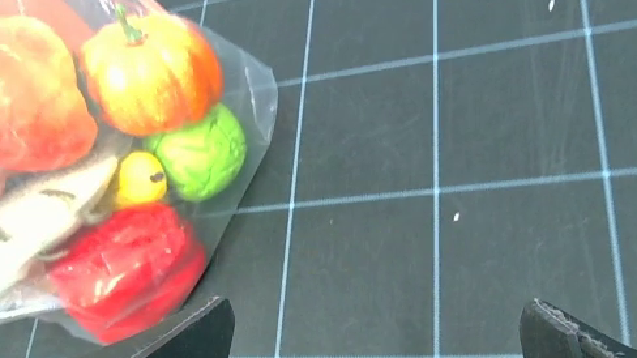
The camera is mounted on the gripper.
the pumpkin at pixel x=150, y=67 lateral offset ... 0.129 metres left
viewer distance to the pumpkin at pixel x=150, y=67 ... 0.285 metres
